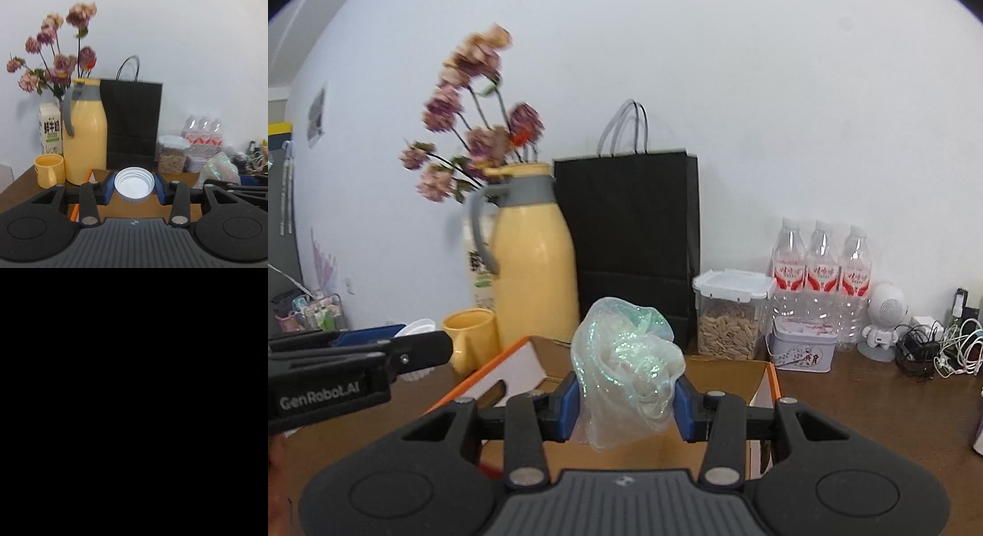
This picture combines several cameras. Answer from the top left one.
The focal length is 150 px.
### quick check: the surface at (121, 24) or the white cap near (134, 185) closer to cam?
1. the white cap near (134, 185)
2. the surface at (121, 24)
1

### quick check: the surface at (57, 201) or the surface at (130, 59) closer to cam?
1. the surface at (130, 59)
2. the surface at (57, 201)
2

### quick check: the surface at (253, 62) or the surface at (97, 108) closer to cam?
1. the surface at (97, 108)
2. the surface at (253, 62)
1

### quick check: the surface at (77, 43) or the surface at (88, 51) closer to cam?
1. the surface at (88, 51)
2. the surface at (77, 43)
1

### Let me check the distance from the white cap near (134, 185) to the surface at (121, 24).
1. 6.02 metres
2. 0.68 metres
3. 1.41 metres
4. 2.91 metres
2

